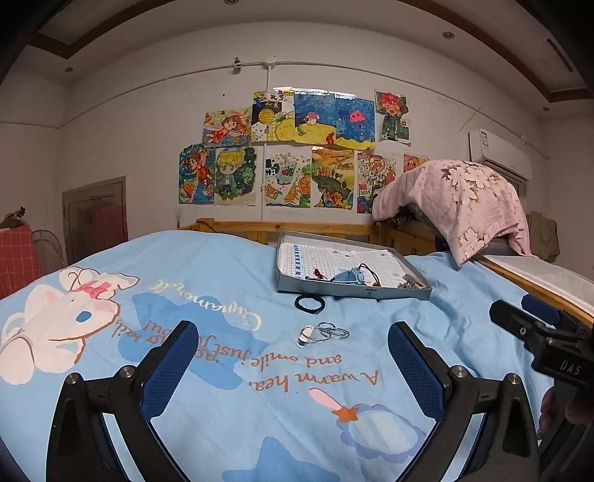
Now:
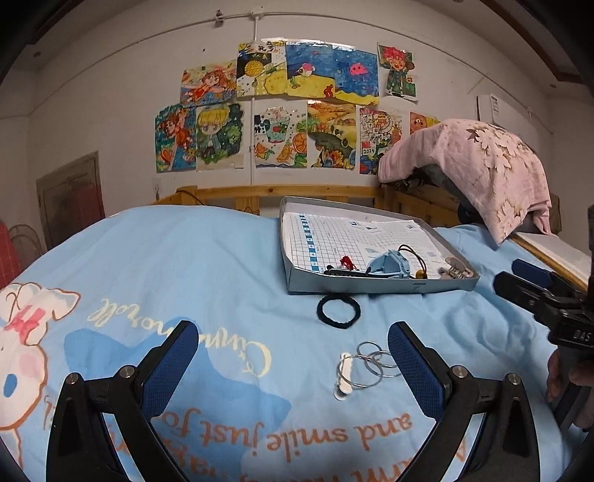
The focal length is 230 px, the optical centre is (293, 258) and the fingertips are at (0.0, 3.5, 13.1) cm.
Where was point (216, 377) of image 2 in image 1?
[227, 325]
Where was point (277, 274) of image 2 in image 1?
[271, 280]
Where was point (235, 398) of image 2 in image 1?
[236, 335]
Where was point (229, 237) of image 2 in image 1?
[242, 256]
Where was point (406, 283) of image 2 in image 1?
[360, 289]
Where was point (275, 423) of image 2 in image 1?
[258, 353]
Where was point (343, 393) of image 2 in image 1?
[302, 341]
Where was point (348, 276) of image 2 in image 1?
[317, 281]
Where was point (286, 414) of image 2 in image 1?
[264, 348]
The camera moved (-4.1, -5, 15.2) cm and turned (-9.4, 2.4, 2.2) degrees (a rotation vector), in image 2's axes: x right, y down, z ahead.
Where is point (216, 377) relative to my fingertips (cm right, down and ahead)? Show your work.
Same point in image 1: (227, 325)
Lens distortion: too large to triangulate
Depth by eye ~ 16.5 cm
Right of the camera ~ -6.4 cm
Down from the camera ~ 9.9 cm
Offset = (right, down, depth) - fingertips = (-6.4, 9.9, 16.5) - (0.0, 3.5, 13.1) = (-6.4, 6.4, 3.4) cm
Between the fingers? no
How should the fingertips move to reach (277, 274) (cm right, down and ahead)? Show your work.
Same point in image 1: (271, 280)
Lens distortion: small
With the camera's turn undone = (271, 280) rotated by (9.4, -2.4, -2.2) degrees = (261, 243)
Shift in y = 243 - 274 = -31 px
Pixels from centre = 243 - 258 = -15 px
Depth = (focal length * move down - pixels from centre * move ahead) / shift = (230 * (-5) - (-15) * 15.2) / (-31) = (-1150 - (-228)) / (-31) = -922 / (-31) = 29.7 cm
Right of the camera = (x - centre x) * depth / focal length = (277 - 293) * 29.7 / 230 = -2.1 cm
Down from the camera = (y - centre y) * depth / focal length = (274 - 258) * 29.7 / 230 = 2.1 cm
Offset = (right, down, depth) - fingertips = (-2.1, 2.1, 29.7) - (0.0, 3.5, 13.1) = (-2.1, -1.4, 16.6) cm
Between the fingers? no
